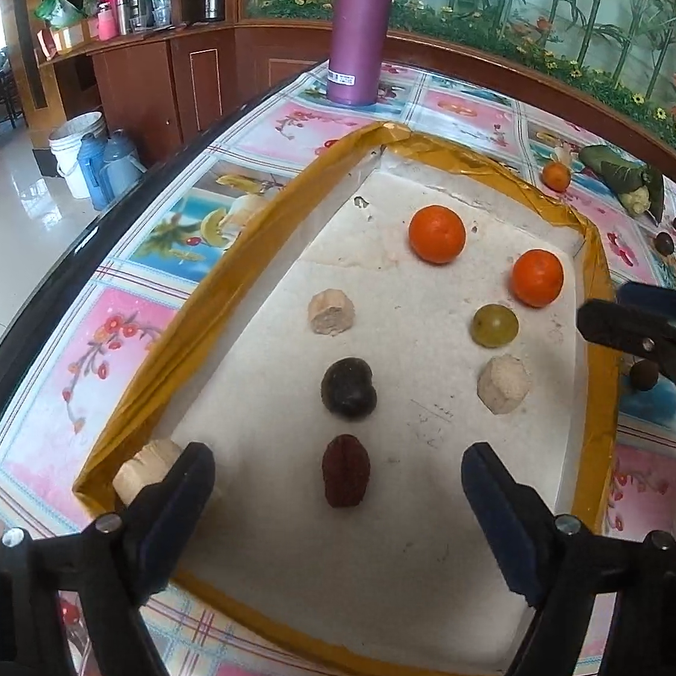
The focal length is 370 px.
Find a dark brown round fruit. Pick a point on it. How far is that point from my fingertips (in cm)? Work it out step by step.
Where the fingertips would meet: at (335, 443), depth ≈ 13.1 cm
Dark brown round fruit: at (347, 458), depth ≈ 14.1 cm
Ahead = object depth - fingertip depth = 14.1 - 13.1 = 1.0 cm
Right of the fingertips ≈ 0.5 cm
Down from the fingertips ≈ 0.9 cm
Distance = √(ahead² + right² + down²) = √(1.0² + 0.5² + 0.9²) = 1.4 cm
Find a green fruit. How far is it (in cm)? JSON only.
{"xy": [494, 327], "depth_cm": 18.1}
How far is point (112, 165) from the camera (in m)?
1.142
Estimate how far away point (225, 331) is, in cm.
16.8
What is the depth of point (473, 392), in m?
0.178
